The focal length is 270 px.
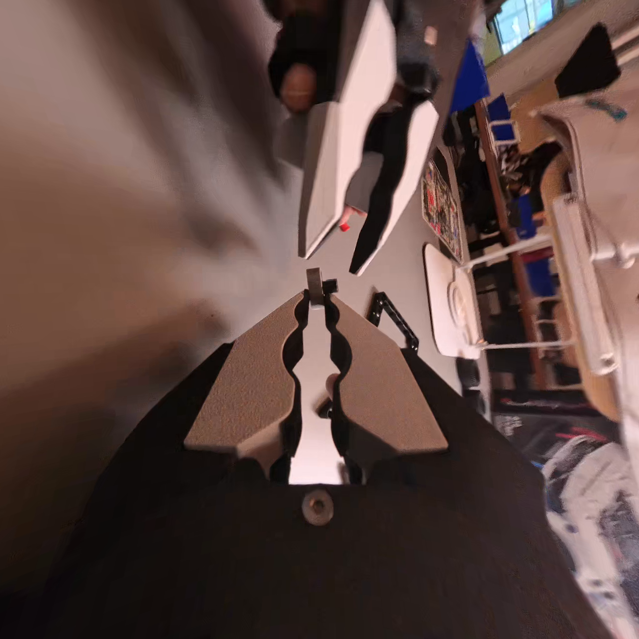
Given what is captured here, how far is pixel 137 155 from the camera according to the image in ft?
0.43

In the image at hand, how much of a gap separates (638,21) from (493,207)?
14.412ft

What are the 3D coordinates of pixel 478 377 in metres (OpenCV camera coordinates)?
(0.253, 0.092, 0.427)

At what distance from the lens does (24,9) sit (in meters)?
0.11

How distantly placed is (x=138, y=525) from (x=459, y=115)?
254.7 cm

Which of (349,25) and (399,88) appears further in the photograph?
(399,88)

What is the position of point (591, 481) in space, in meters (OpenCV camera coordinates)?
(0.402, 0.238, 0.396)

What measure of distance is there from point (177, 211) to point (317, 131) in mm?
81

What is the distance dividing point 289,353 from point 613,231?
16.04 inches

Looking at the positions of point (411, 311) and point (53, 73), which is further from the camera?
point (411, 311)

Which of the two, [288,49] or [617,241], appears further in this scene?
[617,241]

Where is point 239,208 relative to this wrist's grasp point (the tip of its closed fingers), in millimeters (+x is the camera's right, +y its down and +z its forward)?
(-50, -55, 16)

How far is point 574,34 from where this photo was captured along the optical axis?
340.4cm

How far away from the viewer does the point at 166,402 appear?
7.4 centimetres

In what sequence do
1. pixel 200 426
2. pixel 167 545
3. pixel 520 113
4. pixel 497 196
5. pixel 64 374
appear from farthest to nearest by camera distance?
1. pixel 520 113
2. pixel 497 196
3. pixel 64 374
4. pixel 200 426
5. pixel 167 545

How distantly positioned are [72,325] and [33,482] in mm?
53

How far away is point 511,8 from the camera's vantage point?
4.05m

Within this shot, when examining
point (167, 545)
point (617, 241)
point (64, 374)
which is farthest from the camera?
point (617, 241)

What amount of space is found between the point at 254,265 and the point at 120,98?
10.0cm

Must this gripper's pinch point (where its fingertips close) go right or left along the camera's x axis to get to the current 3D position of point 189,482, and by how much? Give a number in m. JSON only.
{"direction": "left", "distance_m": 0.027}

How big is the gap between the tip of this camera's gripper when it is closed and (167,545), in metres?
0.12

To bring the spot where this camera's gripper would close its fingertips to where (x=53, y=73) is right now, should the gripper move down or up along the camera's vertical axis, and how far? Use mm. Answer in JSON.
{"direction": "up", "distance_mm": 89}

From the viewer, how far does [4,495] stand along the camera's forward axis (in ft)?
0.27

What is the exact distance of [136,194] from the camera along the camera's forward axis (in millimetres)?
128

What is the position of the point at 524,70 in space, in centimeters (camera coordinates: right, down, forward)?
(285.3, -347.4, 373.4)

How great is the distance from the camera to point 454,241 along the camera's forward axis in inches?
21.03

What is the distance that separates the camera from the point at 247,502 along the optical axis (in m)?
0.05
